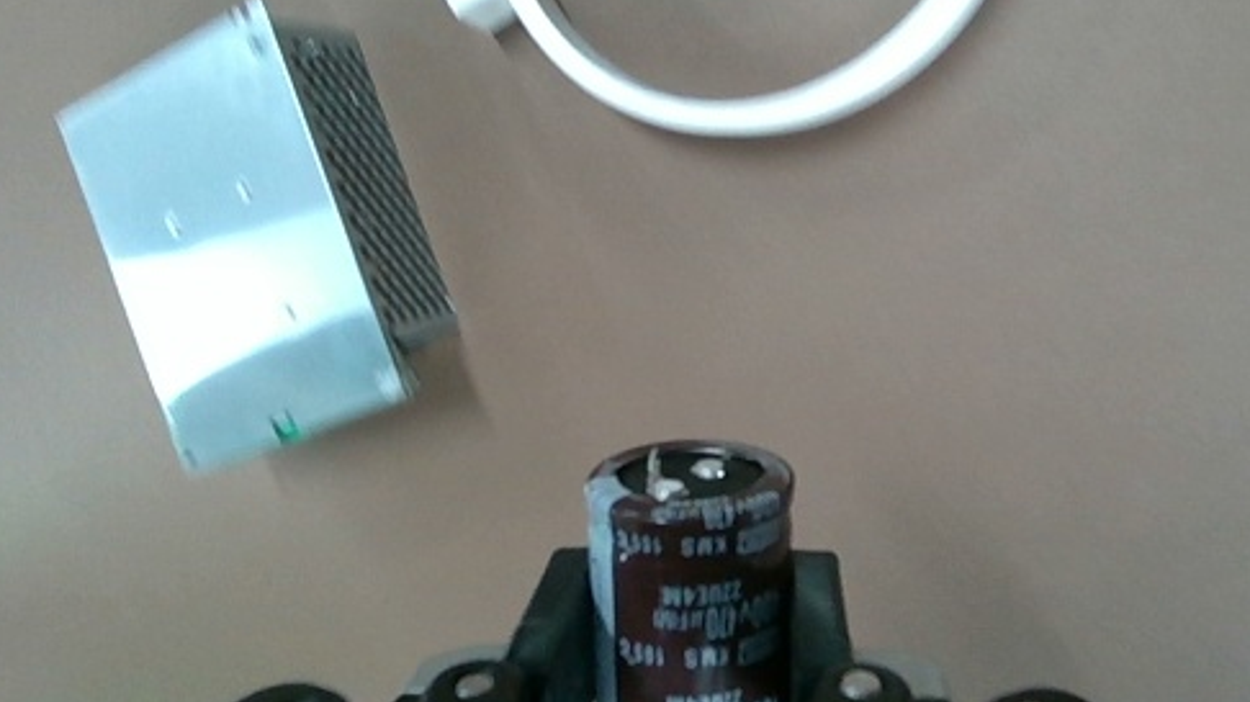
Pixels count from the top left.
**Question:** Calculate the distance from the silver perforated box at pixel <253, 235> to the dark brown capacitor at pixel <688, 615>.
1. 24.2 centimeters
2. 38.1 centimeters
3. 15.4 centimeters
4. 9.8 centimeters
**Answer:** 1

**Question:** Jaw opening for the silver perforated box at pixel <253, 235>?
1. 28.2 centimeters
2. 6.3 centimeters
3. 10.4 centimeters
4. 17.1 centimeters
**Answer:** 3

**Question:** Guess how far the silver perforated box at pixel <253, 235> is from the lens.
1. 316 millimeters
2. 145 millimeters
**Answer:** 1

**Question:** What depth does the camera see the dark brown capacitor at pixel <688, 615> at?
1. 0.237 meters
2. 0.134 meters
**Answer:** 2

